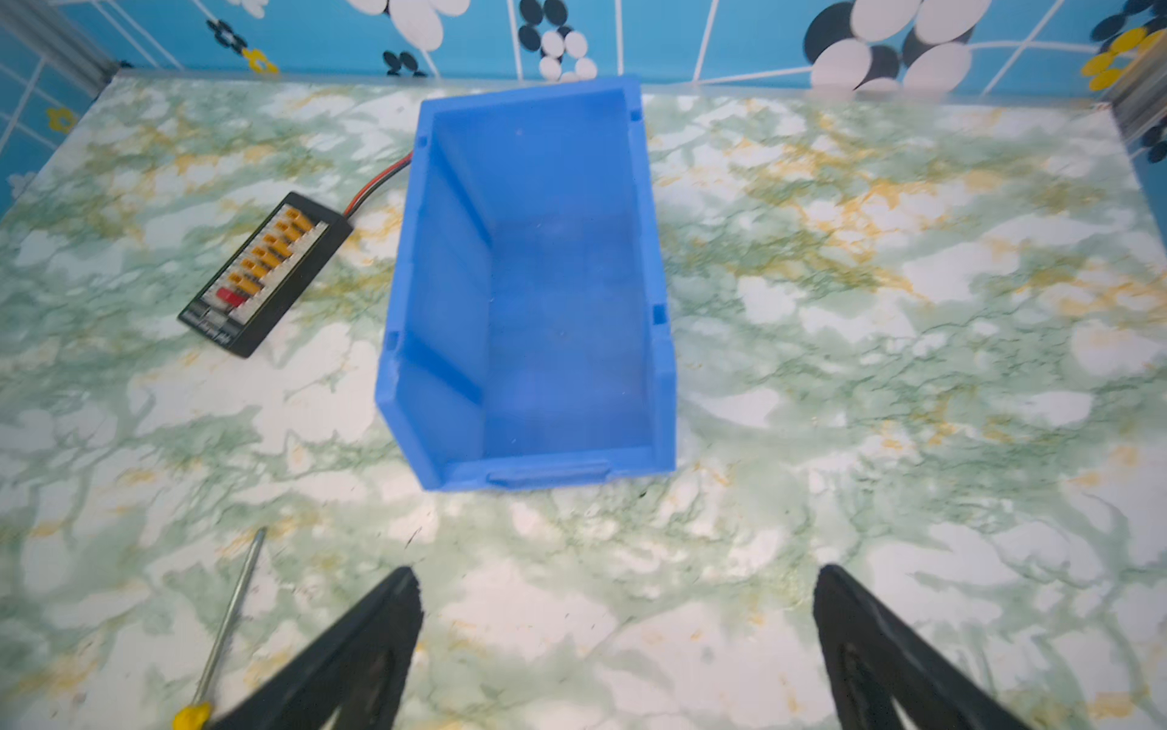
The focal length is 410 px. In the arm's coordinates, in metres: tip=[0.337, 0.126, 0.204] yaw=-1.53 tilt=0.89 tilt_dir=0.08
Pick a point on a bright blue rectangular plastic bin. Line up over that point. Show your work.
Bright blue rectangular plastic bin: pixel (529, 373)
Going straight down, the gripper lands at: (608, 573)
Error right in the picture ≈ -0.061 m
Error up in the picture ≈ 0.131 m
Picture right, in the arm's axes = (cos(yaw), sin(yaw)) = (cos(-1.53), sin(-1.53)) = (0.041, -0.999)
Picture up, in the arm's axes = (-sin(yaw), cos(yaw)) = (0.999, 0.041)
Move = error right × picture right + error up × picture up = -0.061 × (0.041, -0.999) + 0.131 × (0.999, 0.041) = (0.128, 0.066) m
Target = tip + move = (0.337, 0.126) + (0.128, 0.066) = (0.465, 0.192) m
Length of the move = √(0.128² + 0.066²) = 0.144 m
Lined up to begin with (within 0.02 m)? 0.144 ≥ 0.02, so no
